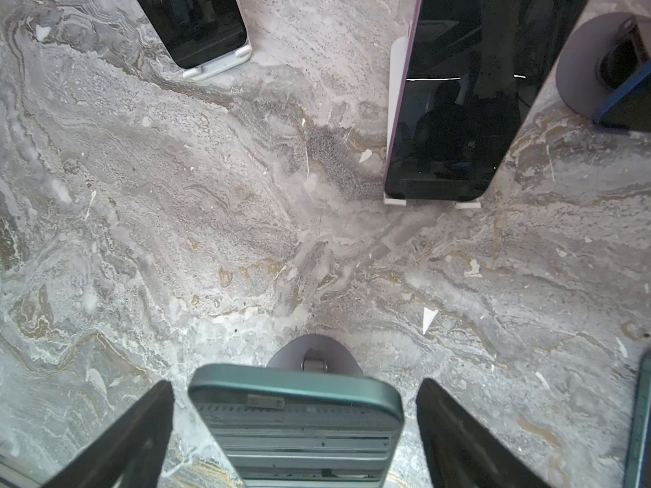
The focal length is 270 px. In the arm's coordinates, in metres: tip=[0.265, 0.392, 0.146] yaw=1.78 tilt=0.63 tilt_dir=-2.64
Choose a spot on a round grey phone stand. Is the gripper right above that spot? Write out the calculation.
Round grey phone stand: at (314, 352)
Going straight down, the gripper lands at: (290, 395)
Error right in the image ≈ -0.009 m (as if seen from straight overhead; perspective puts the point's pixel right of the landing spot)
Error up in the image ≈ -0.018 m (as if seen from straight overhead; perspective puts the point's pixel above the landing spot)
Image right, in the arm's axes = (cos(yaw), sin(yaw)) = (cos(1.78), sin(1.78)) = (-0.208, 0.978)
Image up, in the arm's axes = (-sin(yaw), cos(yaw)) = (-0.978, -0.208)
Move = error right × image right + error up × image up = -0.009 × (-0.208, 0.978) + (-0.018) × (-0.978, -0.208) = (0.019, -0.005) m
Target = tip + move = (0.265, 0.392) + (0.019, -0.005) = (0.284, 0.387) m
Length of the move = √(0.019² + (-0.005)²) = 0.01965 m
Lined up (within 0.02 m)? 0.01965 < 0.02, so yes
